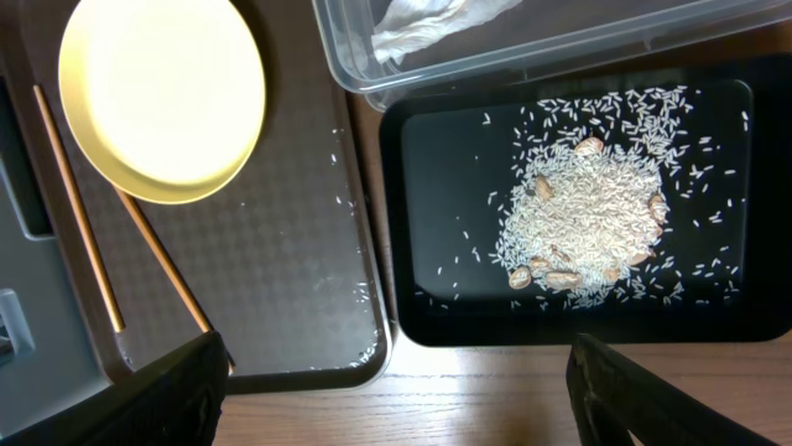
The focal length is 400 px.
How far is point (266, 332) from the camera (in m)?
0.374
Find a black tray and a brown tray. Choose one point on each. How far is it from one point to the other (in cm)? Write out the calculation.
Black tray: at (436, 193), depth ≈ 32.5 cm
Brown tray: at (267, 245), depth ≈ 35.7 cm
Offset across the image ≈ 15.2 cm
Depth offset = 35.7 - 32.5 = 3.2 cm
Total distance = sqrt(offset across the image^2 + depth offset^2) = sqrt(15.2^2 + 3.2^2) = 15.5 cm
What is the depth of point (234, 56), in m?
0.324
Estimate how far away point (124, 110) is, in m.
0.350
